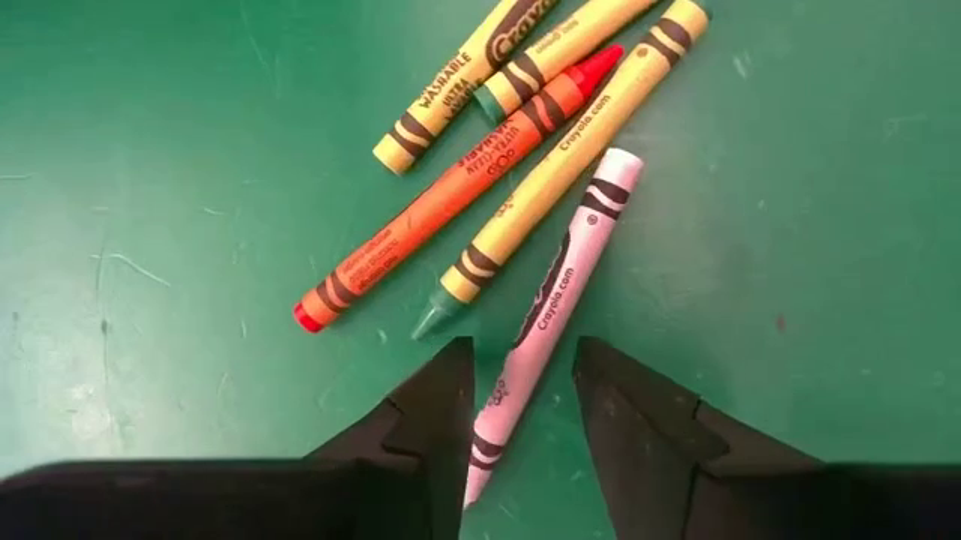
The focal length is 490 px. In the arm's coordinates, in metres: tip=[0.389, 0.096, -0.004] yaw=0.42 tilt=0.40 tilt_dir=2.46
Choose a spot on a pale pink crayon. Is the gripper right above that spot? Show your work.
Pale pink crayon: at (544, 315)
Going straight down, the gripper lands at: (529, 359)
Offset right in the picture: about 0.004 m
Offset up in the picture: about 0.010 m
Picture right, in the arm's axes = (cos(yaw), sin(yaw)) = (cos(0.42), sin(0.42)) = (0.913, 0.408)
Picture up, in the arm's axes = (-sin(yaw), cos(yaw)) = (-0.408, 0.913)
Move = offset right * picture right + offset up * picture up = 0.004 * (0.913, 0.408) + 0.010 * (-0.408, 0.913) = (0.000, 0.011) m
Target = tip + move = (0.389, 0.096) + (0.000, 0.011) = (0.389, 0.107) m
Distance to move = sqrt(0.000^2 + 0.011^2) = 0.011 m
Lined up (within 0.02 m)? 0.011 < 0.02, so yes
